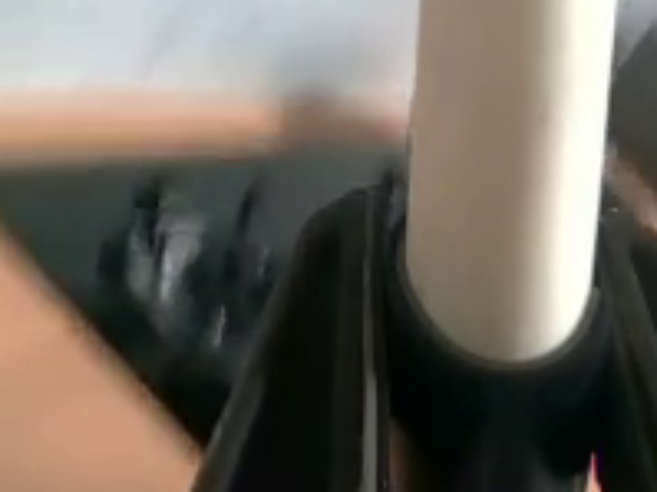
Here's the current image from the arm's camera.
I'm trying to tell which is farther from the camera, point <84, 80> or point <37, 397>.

Point <84, 80> is more distant.

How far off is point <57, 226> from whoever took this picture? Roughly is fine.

Maybe 77 centimeters.

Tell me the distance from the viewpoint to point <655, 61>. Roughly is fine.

Somewhere near 177 centimeters.

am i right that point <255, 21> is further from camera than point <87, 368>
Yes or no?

Yes

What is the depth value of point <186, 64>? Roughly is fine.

I'd say 104 centimeters.

